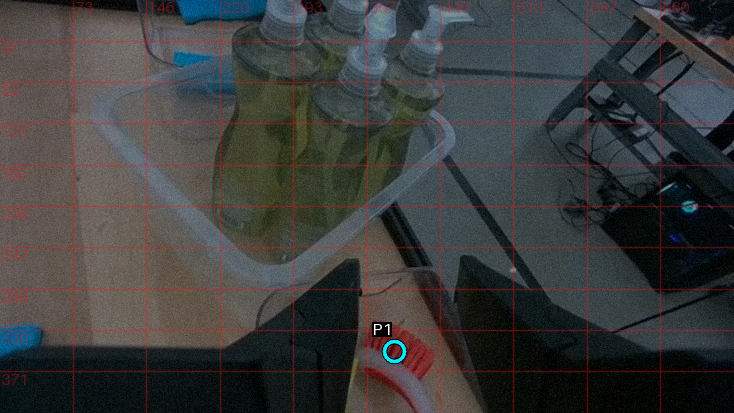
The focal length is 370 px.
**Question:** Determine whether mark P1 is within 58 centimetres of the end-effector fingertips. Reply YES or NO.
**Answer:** YES

